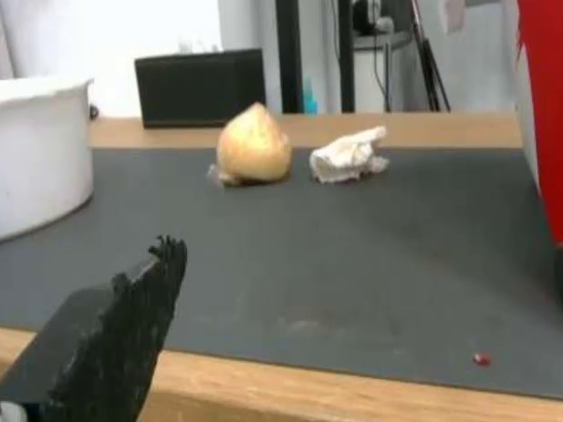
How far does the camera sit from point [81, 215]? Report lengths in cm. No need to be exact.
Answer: Point [81, 215] sits about 47 centimeters away.
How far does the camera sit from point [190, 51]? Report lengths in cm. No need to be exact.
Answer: Point [190, 51] sits about 94 centimeters away.
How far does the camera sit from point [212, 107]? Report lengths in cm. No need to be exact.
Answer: Point [212, 107] sits about 82 centimeters away.
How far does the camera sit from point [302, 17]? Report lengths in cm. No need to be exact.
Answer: Point [302, 17] sits about 128 centimeters away.
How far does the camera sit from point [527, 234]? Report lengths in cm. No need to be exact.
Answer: Point [527, 234] sits about 31 centimeters away.
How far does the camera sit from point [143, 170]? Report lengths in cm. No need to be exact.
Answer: Point [143, 170] sits about 59 centimeters away.
